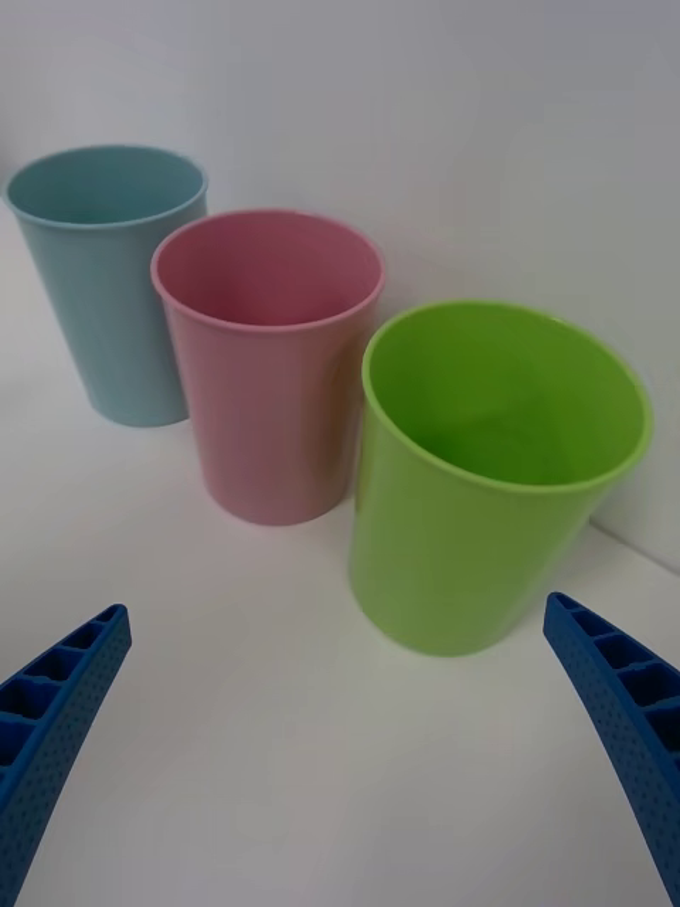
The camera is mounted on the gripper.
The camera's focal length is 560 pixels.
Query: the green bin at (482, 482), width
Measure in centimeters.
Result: 14.2 centimeters
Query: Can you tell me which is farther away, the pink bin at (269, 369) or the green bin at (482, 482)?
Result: the pink bin
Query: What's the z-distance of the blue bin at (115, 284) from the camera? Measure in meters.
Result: 0.456 meters
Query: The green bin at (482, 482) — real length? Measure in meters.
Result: 0.257 meters
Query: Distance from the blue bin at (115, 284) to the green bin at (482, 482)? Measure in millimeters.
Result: 350 millimeters
